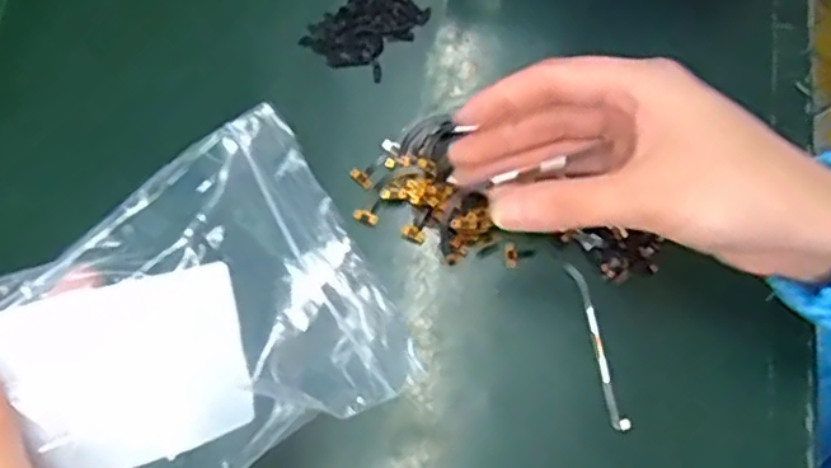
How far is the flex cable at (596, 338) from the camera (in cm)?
32.6
